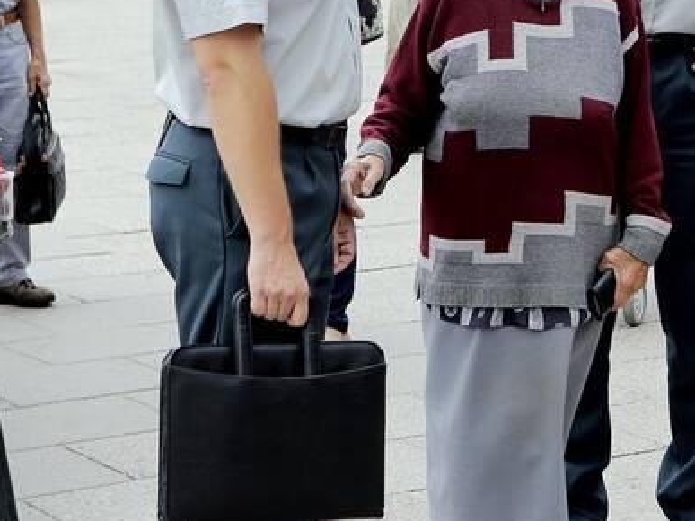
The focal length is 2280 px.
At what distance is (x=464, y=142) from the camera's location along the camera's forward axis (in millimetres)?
4604

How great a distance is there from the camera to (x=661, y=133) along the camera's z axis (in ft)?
17.5

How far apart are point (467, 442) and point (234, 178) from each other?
91 centimetres

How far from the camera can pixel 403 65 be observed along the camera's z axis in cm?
464

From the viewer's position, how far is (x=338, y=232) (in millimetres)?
4560

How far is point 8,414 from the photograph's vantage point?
7.33 meters

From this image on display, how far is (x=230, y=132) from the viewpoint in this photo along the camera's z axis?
403 cm

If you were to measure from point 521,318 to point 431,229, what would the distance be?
0.26 metres

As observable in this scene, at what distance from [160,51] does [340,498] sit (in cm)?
89

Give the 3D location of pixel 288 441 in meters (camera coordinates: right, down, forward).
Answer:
(-0.11, 0.32, 4.12)

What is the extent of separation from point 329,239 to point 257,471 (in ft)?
1.68

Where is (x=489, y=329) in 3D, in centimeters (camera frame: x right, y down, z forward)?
(29, 14, 463)

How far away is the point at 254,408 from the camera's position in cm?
410

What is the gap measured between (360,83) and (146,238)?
633 centimetres

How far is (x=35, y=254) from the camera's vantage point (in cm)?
1020

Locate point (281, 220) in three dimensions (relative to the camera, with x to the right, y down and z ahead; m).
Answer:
(-0.12, -0.07, 4.07)

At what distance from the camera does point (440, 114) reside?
4661mm

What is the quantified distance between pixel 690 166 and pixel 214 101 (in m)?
1.65
